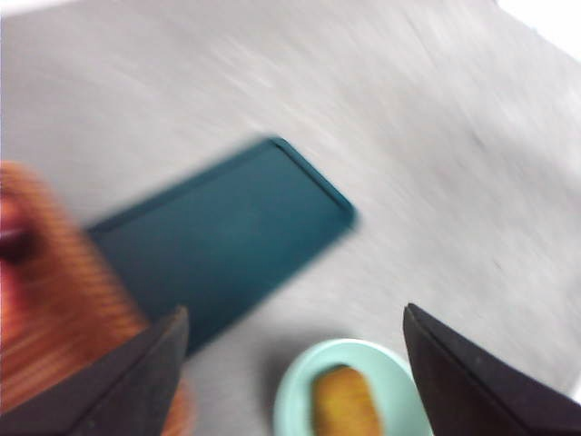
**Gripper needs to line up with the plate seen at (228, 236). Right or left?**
left

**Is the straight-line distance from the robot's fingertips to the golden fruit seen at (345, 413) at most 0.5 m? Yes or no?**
Yes

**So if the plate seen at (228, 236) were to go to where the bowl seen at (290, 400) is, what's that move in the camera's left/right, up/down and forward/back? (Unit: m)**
right 0.066; down 0.135; back 0.073

